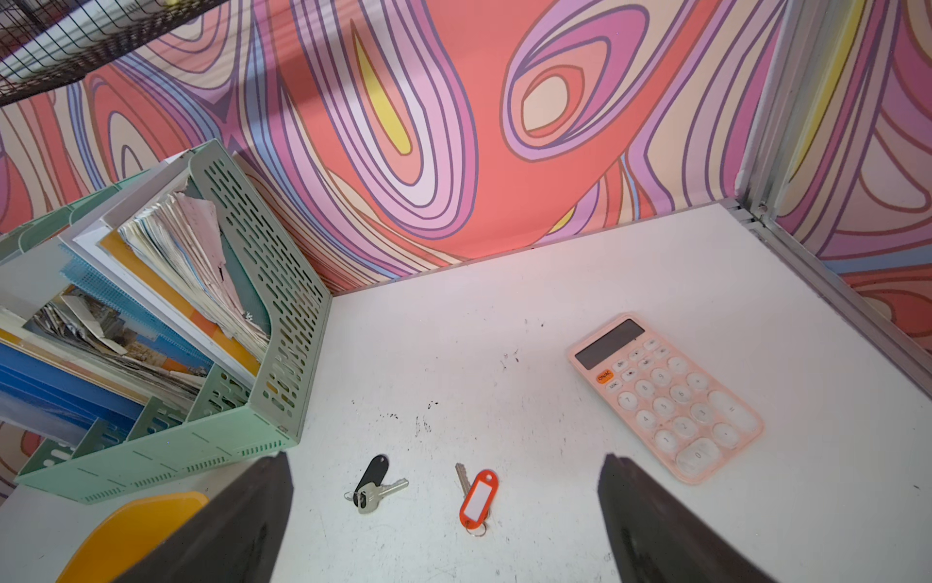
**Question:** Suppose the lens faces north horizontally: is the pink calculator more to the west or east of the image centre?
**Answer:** east

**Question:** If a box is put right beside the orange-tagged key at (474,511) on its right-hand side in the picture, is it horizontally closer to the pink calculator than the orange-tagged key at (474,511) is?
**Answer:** yes

